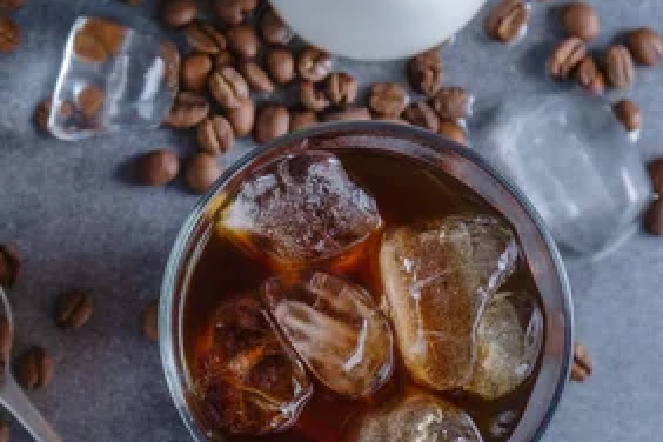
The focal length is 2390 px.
the glass rim camera range: 50 centimetres
the glass of iced coffee depth (from camera): 48 centimetres
depth reading for the dark brown coffee liquid: 49 centimetres
